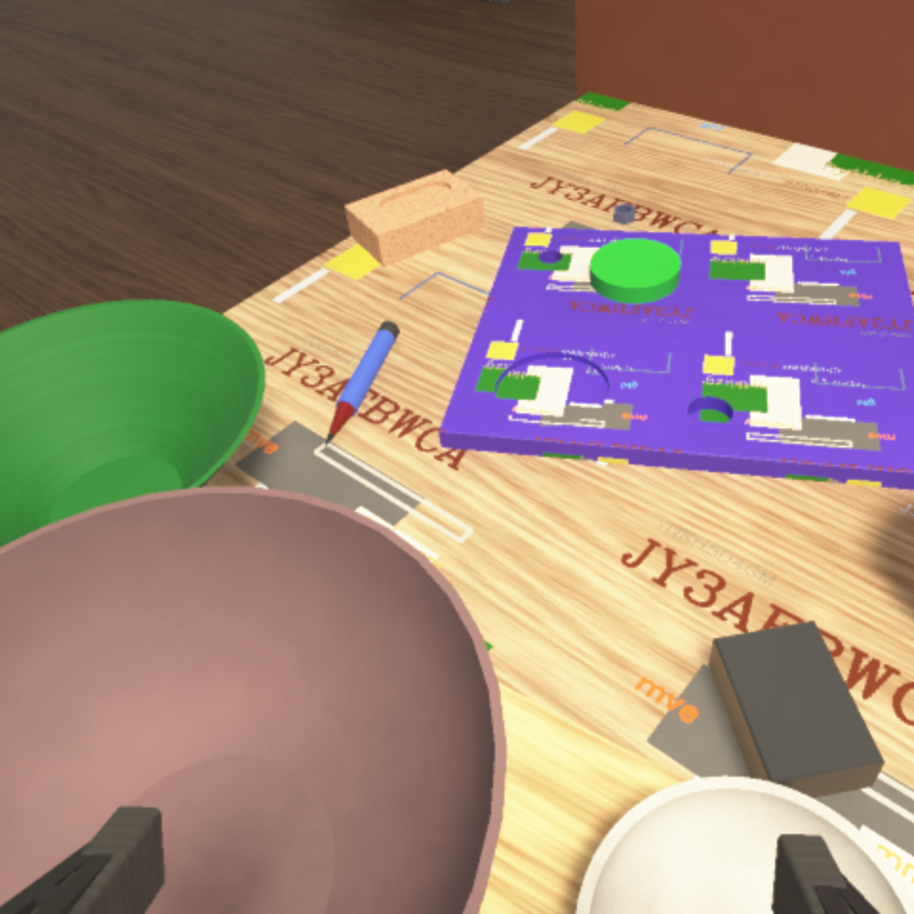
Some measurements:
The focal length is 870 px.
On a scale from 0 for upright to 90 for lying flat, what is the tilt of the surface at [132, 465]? ~88°
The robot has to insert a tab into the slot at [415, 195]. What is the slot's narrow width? ~2.1 cm
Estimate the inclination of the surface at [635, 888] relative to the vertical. ~44°
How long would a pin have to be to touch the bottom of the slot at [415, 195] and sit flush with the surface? ~0.3 cm
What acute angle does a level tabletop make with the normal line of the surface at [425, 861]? ~41°
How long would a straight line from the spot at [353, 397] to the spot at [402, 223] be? ~14.3 cm
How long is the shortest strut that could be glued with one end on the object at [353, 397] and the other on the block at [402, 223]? ~6.9 cm
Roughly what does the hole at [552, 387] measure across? ~5.4 cm
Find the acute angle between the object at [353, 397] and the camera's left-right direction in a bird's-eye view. ~74°
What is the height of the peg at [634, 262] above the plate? ~1.0 cm
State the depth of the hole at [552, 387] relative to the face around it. ~0.4 cm
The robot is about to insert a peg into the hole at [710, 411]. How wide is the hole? ~2.0 cm
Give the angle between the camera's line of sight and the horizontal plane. ~44°
